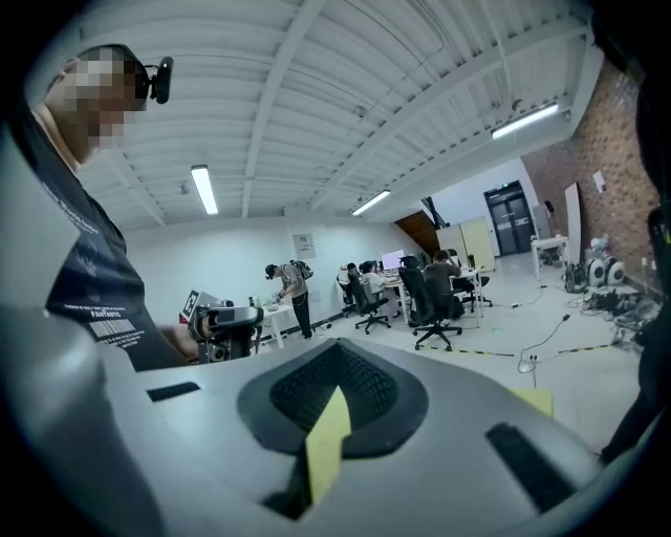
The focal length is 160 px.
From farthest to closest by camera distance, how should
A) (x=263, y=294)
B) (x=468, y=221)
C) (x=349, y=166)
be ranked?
(x=468, y=221)
(x=263, y=294)
(x=349, y=166)

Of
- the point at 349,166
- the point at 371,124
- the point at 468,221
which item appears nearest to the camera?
the point at 371,124

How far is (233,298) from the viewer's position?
2.675 m

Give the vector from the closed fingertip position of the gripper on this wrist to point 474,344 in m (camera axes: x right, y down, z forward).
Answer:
(1.481, 0.796, 1.175)

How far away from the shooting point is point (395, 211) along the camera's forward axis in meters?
4.268

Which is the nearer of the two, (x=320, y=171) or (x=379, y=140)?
(x=379, y=140)

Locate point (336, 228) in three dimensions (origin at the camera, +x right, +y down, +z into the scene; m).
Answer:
(-0.034, -0.993, 4.107)

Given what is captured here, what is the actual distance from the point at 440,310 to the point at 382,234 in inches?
154.43

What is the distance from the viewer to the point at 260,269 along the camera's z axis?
302.8 centimetres

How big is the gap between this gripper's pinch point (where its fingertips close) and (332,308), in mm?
3661

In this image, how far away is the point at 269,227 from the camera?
3265 mm

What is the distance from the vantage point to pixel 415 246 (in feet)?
20.451

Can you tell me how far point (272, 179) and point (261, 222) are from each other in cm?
115.1

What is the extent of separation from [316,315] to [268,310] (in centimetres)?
133.0

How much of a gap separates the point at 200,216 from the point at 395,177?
4.173 metres

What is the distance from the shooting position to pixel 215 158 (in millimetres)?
1511

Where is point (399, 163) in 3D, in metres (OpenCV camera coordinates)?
(1.178, -1.932, 2.563)

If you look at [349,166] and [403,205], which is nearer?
[349,166]

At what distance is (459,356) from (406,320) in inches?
47.00

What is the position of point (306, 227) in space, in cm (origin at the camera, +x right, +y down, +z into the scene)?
(-71.8, -90.8, 361.8)

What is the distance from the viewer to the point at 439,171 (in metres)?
2.735

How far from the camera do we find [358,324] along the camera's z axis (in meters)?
2.779

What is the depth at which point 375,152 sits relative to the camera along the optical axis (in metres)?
2.211

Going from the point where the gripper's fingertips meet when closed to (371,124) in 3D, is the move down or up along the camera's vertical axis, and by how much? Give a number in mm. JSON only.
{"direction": "up", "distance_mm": 1850}

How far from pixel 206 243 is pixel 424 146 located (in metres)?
4.334

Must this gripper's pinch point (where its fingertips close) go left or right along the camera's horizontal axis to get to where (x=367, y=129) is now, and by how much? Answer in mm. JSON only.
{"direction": "right", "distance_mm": 403}

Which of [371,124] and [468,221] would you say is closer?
[371,124]
